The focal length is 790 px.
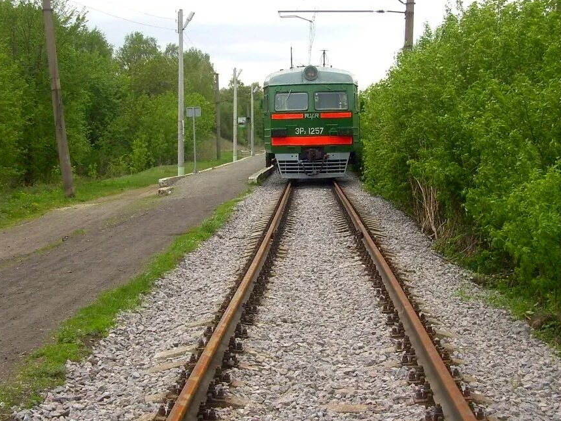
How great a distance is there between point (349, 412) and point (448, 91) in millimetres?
7783

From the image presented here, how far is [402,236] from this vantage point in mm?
13781

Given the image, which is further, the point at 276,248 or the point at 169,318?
the point at 276,248

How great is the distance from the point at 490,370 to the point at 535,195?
1.79 m

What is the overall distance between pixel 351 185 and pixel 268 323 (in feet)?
60.3

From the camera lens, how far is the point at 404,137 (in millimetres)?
14675

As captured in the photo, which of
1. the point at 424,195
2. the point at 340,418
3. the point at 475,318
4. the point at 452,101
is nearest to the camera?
the point at 340,418

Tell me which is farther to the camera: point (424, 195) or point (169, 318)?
point (424, 195)

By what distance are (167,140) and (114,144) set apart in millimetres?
12315

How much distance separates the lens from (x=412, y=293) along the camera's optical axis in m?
8.72

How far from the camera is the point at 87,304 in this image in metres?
9.08

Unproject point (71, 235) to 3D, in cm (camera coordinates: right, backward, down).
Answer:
(-405, -1588, 48)

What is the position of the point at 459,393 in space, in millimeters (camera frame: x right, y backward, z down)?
(1132, -4911, 1160)

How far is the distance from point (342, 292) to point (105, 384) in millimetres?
3501

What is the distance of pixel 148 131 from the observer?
186ft

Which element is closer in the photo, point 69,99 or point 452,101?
point 452,101

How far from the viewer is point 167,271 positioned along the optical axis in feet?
35.8

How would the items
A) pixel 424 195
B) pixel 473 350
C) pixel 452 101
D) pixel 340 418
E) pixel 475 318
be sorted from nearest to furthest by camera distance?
pixel 340 418 → pixel 473 350 → pixel 475 318 → pixel 452 101 → pixel 424 195

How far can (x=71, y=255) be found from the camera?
43.2 feet

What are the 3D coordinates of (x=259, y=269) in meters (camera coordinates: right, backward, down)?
(-0.26, -10.18, 0.75)

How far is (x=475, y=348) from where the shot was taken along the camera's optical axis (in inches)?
260

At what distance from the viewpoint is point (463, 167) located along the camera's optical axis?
1181 centimetres

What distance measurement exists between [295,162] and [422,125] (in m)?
11.2
